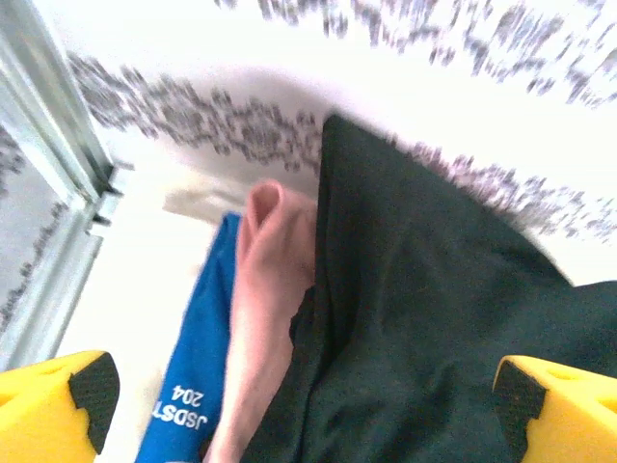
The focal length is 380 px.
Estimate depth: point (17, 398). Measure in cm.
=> 6.8
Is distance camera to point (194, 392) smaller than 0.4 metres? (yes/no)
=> yes
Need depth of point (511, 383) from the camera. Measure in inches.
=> 3.4
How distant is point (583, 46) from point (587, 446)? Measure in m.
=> 0.200
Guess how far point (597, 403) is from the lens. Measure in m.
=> 0.067
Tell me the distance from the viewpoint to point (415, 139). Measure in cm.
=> 26.5
